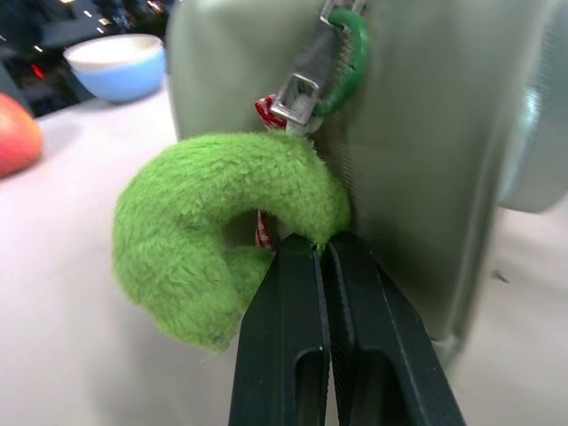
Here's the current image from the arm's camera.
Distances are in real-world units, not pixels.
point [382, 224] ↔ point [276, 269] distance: 2.9cm
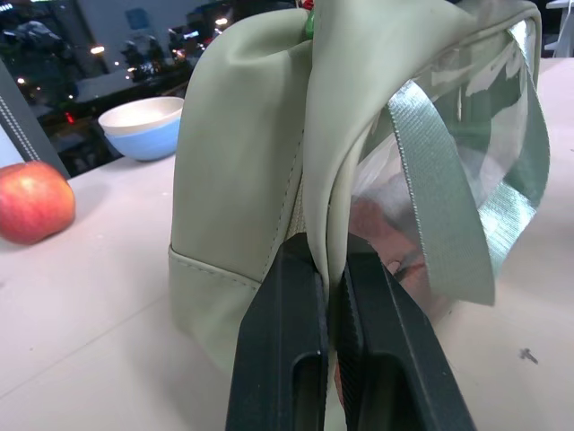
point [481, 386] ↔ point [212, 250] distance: 15.4cm
